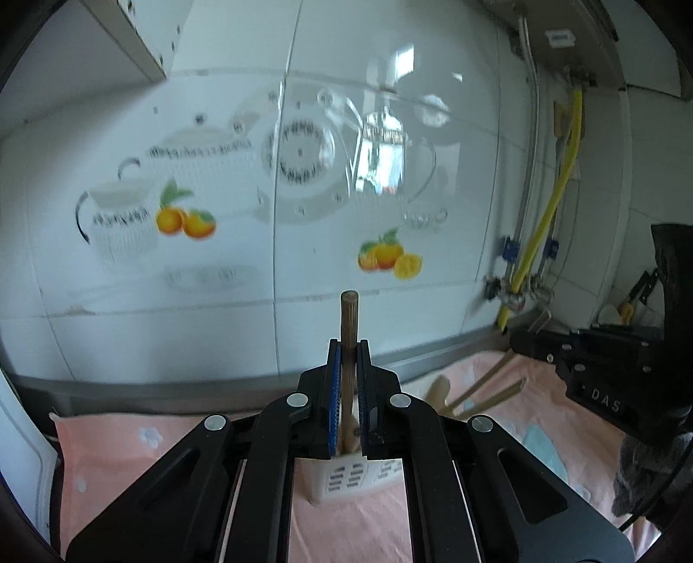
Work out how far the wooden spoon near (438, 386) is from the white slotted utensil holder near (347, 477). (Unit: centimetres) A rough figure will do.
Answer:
16 centimeters
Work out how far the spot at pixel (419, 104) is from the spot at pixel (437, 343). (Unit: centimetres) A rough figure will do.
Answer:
37 centimeters
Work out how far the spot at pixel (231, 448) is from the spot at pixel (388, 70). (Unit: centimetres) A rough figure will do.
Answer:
35 centimeters
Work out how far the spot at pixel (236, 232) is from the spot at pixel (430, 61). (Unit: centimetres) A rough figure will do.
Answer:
32 centimeters
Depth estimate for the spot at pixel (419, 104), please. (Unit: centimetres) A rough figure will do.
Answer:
27 centimeters
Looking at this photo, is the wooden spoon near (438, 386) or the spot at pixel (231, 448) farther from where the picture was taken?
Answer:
the wooden spoon near (438, 386)
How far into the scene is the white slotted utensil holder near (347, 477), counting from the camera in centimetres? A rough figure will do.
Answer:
23 centimeters
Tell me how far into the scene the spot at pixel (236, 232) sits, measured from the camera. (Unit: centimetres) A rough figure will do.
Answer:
25 centimeters
